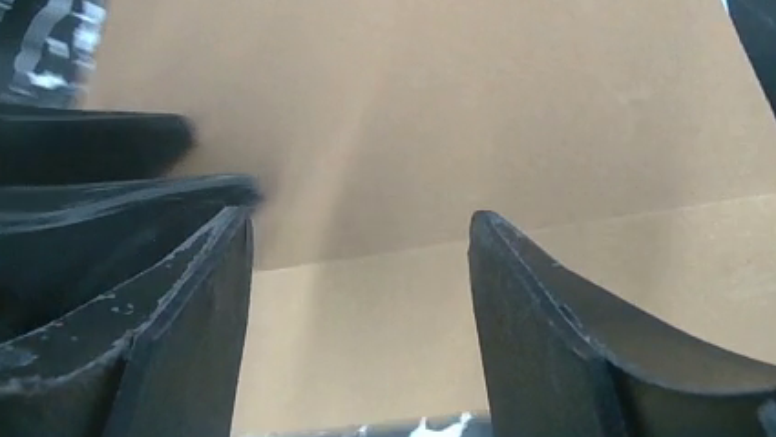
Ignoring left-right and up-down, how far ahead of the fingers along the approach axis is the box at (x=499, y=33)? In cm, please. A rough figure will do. 11 centimeters
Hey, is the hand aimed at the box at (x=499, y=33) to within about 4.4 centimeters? No
